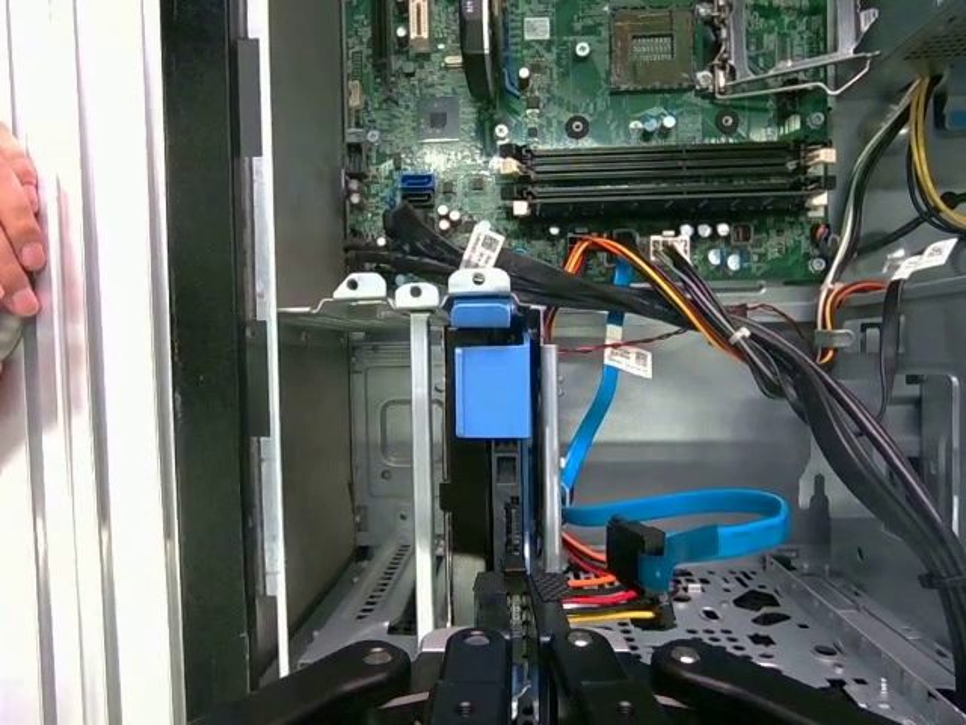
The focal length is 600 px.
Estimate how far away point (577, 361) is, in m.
0.326
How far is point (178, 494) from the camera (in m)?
0.160
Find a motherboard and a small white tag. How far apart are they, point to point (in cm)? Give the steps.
Motherboard: at (554, 121), depth ~ 30.7 cm
Small white tag: at (628, 358), depth ~ 26.4 cm
Difference across the image ~ 12.5 cm
Depth difference = 30.7 - 26.4 = 4.3 cm
Straight-line distance = sqrt(difference across the image**2 + depth difference**2) = sqrt(12.5**2 + 4.3**2) = 13.2 cm
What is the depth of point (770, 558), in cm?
30.5
